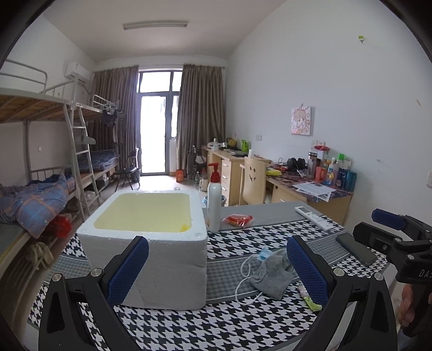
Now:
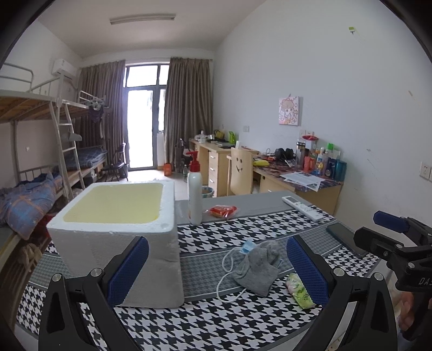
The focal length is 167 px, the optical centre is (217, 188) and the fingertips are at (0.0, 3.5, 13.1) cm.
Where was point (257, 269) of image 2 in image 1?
[274, 274]
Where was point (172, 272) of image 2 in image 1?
[201, 277]
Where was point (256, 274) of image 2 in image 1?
[272, 279]
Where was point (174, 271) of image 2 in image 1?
[202, 275]
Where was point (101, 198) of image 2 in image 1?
[129, 206]
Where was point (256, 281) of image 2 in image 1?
[272, 285]
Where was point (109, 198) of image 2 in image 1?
[135, 206]
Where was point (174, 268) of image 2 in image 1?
[203, 273]
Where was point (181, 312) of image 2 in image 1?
[202, 313]
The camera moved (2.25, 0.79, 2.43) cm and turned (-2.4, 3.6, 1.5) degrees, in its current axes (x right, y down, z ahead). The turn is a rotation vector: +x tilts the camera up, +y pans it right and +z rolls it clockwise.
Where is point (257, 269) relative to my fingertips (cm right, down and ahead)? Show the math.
Same point in image 1: (274, 274)
Lens distortion: too large to triangulate
Depth by eye: about 24.6 cm
Right of the camera: about 6.7 cm
Down from the camera: about 13.3 cm
From the fingertips = (right, down, depth) - fingertips = (6.7, 13.3, 24.6) - (0.0, 3.5, 13.1) = (6.7, 9.8, 11.5) cm
Between the fingers? no
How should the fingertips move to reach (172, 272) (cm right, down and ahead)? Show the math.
Same point in image 1: (201, 277)
Lens distortion: too large to triangulate
Depth by eye: about 17.6 cm
Right of the camera: about -5.3 cm
Down from the camera: about 10.1 cm
From the fingertips = (right, down, depth) - fingertips = (-5.3, 10.1, 17.6) - (0.0, 3.5, 13.1) = (-5.3, 6.6, 4.5) cm
Between the fingers? no
